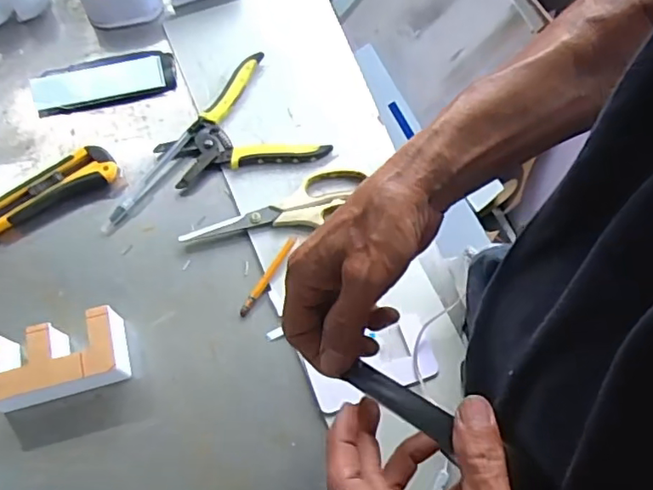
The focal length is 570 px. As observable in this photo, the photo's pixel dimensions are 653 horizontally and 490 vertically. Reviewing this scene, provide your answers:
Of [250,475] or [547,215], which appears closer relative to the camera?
[547,215]

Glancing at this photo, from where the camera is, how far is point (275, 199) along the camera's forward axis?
0.57 m

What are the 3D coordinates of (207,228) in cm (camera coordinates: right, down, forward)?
(-11.3, -1.6, 54.1)

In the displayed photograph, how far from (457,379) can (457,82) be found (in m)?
1.05

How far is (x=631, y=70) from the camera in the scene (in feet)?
0.89

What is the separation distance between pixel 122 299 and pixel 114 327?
0.05 m

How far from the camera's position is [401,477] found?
0.34 meters

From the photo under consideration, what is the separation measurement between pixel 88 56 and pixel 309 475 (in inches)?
19.73

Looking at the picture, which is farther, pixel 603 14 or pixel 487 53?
pixel 487 53

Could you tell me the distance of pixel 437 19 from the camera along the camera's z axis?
1.41 metres

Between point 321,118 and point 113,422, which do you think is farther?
point 321,118

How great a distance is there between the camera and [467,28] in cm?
135.9

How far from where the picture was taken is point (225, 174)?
1.872ft

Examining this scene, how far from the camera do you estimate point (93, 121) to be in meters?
0.60

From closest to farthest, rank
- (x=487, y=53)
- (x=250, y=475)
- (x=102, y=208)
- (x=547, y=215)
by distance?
(x=547, y=215), (x=250, y=475), (x=102, y=208), (x=487, y=53)

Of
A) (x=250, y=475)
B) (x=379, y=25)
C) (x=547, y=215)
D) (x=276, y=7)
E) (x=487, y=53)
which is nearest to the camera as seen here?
(x=547, y=215)

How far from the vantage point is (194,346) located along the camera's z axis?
512mm

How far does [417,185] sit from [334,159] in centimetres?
27.0

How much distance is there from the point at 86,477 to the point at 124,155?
30.3cm

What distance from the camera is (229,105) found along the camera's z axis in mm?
595

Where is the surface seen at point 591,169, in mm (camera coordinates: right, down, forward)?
(140, -40, 301)

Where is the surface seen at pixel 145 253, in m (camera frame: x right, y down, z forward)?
(-0.170, 0.008, 0.538)

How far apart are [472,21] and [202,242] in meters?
1.07
